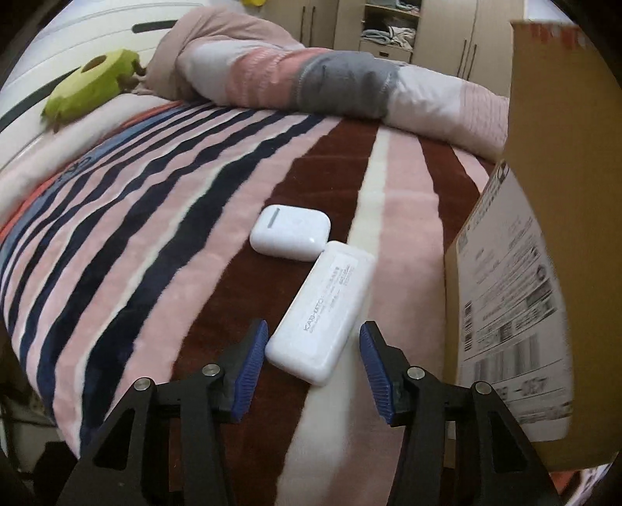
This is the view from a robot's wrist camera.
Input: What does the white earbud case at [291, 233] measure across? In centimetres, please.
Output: approx. 5.2 cm
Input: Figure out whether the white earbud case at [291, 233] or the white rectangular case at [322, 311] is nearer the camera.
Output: the white rectangular case
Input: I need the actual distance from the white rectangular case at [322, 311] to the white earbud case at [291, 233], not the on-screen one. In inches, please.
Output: approx. 2.3 in
